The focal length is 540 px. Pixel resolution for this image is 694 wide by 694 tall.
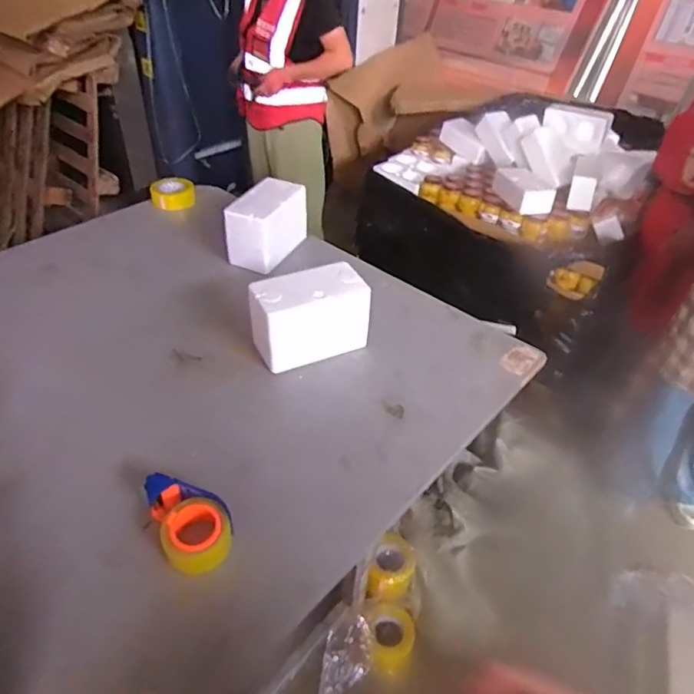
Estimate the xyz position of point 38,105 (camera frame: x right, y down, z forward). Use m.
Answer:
(-1.341, -1.048, 2.344)

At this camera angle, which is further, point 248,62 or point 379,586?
point 248,62

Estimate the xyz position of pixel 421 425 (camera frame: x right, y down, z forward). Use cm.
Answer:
(13.9, 14.6, 100.1)

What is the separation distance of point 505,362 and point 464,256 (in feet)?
3.345

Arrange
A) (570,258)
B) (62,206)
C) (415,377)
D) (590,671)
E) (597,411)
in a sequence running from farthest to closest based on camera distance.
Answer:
(62,206) > (597,411) > (570,258) > (590,671) > (415,377)

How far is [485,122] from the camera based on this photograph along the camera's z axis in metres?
2.099

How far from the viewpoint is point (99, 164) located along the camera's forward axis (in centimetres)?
251.3

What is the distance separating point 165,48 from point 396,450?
231.7 cm

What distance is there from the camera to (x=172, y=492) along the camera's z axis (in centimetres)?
85.0

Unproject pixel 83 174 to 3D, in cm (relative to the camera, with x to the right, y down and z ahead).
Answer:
(-121.7, -79.5, 249.1)

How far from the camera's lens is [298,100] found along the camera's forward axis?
7.036 ft

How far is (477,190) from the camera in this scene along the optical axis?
6.614ft

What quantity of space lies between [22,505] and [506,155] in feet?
6.341

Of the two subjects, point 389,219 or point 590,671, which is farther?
point 389,219

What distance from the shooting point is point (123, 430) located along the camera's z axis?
1014mm

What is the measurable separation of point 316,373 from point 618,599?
3.121 feet

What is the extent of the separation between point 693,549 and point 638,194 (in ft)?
4.016

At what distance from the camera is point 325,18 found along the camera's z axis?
6.486 feet

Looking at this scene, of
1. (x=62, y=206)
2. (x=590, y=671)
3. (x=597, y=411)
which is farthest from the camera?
(x=62, y=206)

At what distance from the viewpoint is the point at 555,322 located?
1908 mm

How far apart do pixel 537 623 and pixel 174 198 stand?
157.8cm

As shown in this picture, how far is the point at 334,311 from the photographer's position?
107.5 centimetres

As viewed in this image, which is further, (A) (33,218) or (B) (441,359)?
(A) (33,218)
